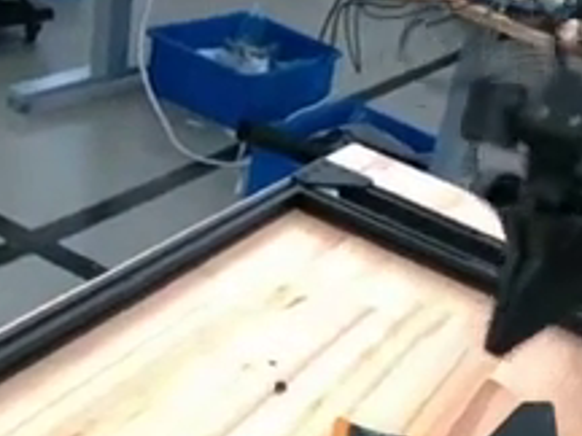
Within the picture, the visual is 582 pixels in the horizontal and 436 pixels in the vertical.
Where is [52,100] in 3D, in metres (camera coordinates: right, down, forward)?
(-0.699, -0.350, 2.996)

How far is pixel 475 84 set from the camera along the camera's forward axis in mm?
450

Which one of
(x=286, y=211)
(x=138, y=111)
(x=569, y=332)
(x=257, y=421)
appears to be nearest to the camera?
(x=257, y=421)

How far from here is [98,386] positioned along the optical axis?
599 millimetres

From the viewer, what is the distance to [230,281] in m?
0.727

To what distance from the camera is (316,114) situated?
2852mm

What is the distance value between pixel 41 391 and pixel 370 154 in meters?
0.498

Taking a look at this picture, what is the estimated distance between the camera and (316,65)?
3.179m

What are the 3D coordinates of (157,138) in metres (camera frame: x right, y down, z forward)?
(-0.388, -0.239, 2.928)

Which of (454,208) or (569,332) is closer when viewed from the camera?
(569,332)

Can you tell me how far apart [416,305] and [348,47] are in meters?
3.135

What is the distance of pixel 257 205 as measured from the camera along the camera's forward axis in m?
0.818

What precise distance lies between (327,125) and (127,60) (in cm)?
77.8

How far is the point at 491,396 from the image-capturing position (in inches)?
25.50

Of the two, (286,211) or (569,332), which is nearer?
(569,332)

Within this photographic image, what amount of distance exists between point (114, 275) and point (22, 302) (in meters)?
1.477

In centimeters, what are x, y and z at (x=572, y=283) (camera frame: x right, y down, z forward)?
(14.5, 3.4, 43.7)

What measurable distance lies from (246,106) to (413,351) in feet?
7.774

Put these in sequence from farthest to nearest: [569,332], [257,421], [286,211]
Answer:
1. [286,211]
2. [569,332]
3. [257,421]

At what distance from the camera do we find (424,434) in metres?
0.596

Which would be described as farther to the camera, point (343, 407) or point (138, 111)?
point (138, 111)

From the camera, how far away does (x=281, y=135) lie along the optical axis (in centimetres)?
254.2

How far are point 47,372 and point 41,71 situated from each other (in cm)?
273.3
